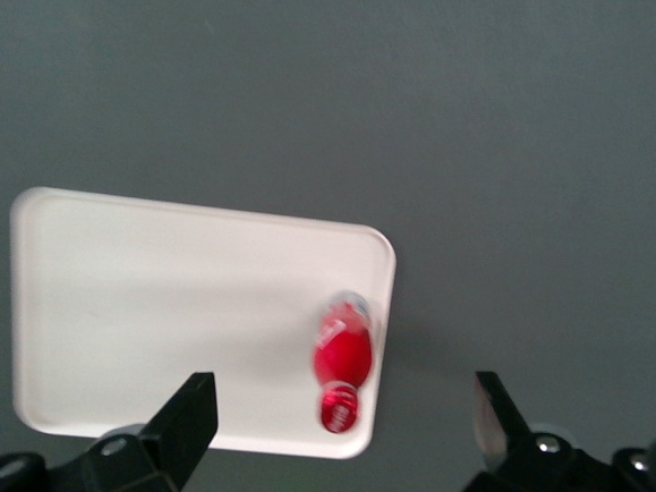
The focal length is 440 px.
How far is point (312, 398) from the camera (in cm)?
47.2
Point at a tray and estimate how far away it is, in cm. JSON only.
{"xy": [170, 297], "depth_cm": 44.0}
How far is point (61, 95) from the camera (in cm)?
39.8
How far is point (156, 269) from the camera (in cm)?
43.4
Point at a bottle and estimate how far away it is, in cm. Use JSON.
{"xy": [344, 350], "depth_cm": 35.8}
